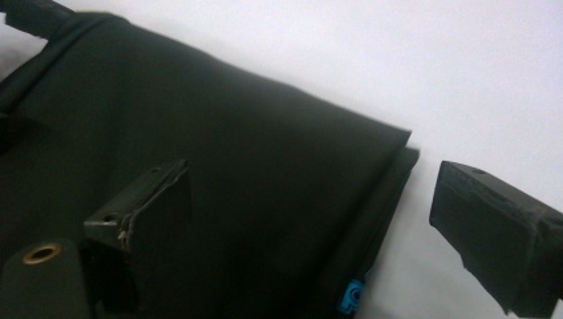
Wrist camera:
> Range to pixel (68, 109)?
15.0 cm
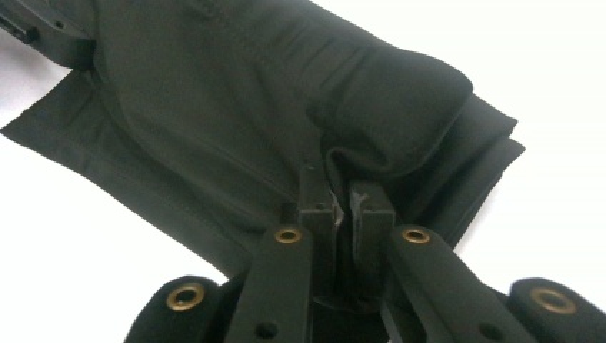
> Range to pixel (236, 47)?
13.3 cm
